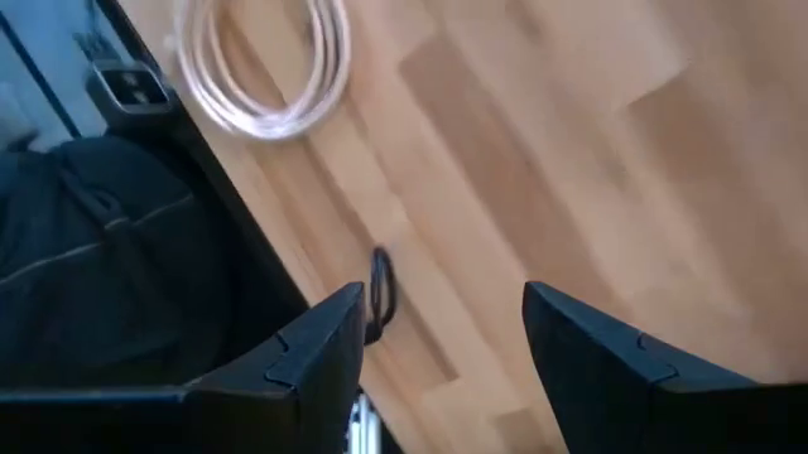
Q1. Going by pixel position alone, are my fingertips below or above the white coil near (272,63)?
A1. below

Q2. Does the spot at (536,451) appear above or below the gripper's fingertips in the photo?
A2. below

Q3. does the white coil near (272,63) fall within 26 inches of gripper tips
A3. yes

